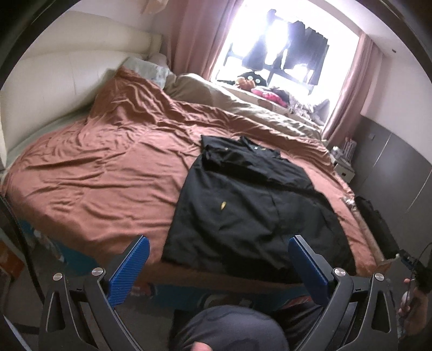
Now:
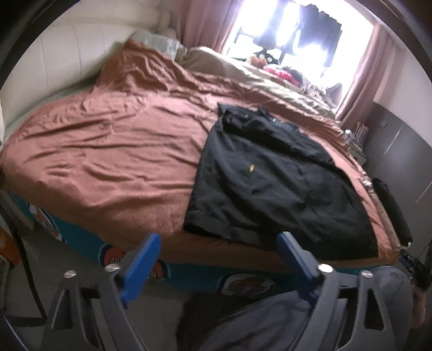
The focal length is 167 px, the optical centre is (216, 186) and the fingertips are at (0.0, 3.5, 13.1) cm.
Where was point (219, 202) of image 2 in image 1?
[190, 238]
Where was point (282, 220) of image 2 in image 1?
[245, 252]
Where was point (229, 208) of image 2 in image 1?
[199, 243]
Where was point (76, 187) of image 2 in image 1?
[78, 223]
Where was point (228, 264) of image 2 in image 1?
[204, 286]
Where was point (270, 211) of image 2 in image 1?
[235, 245]
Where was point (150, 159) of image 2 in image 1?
[137, 199]
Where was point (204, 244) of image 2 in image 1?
[180, 270]
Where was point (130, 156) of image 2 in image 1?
[120, 196]
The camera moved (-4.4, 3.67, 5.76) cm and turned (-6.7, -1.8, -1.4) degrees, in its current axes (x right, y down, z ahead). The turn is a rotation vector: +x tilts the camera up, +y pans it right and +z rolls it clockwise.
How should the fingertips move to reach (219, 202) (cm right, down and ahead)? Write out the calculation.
Match in image 1: (190, 238)
Lens distortion: small
With the camera's turn undone = (190, 238) rotated by (6.7, 1.8, 1.4) degrees = (195, 217)
Disparity in x = 195 - 219 = -24 px
Pixels from centre = 195 - 216 = -21 px
Depth = (focal length * move right - pixels from centre * move ahead) / disparity = (167 * (-4.4) - (-21) * 5.76) / (-24) = (-734.8 - (-120.96)) / (-24) = -613.84 / (-24) = 25.6 cm
Right of the camera = (x - centre x) * depth / focal length = (219 - 216) * 25.6 / 167 = 0.5 cm
Down from the camera = (y - centre y) * depth / focal length = (202 - 186) * 25.6 / 167 = 2.5 cm
Offset = (right, down, depth) - fingertips = (0.5, 2.5, 25.6) - (0.0, 3.5, 13.1) = (0.5, -1.0, 12.5) cm
Between the fingers? no
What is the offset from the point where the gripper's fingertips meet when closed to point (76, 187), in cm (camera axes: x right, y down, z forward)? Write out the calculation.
Match in image 1: (78, 223)
Lens distortion: too large to triangulate
Depth by eye ~ 18.9 cm
Right of the camera ~ -21.6 cm
Down from the camera ~ 0.2 cm
Offset = (right, down, depth) - fingertips = (-21.6, 0.2, 18.9) - (0.0, 3.5, 13.1) = (-21.6, -3.3, 5.8) cm
Between the fingers? no
